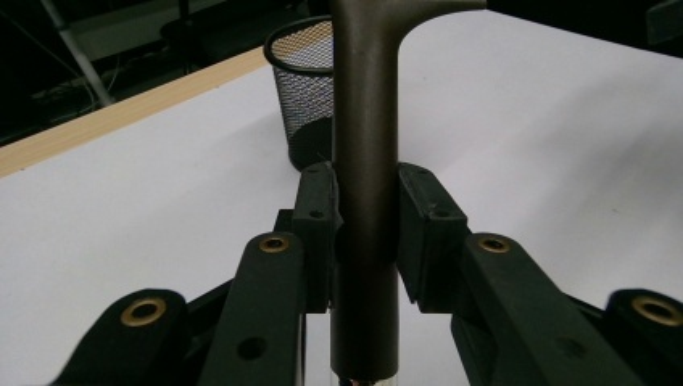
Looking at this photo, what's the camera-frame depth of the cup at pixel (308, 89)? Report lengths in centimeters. 22.5 cm.
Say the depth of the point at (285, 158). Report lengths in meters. 0.306 m.
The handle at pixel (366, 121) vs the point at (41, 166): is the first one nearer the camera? Yes.
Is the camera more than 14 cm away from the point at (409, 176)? No.
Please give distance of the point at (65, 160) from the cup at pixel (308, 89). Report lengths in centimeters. 25.3 cm.
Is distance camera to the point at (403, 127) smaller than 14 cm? No.
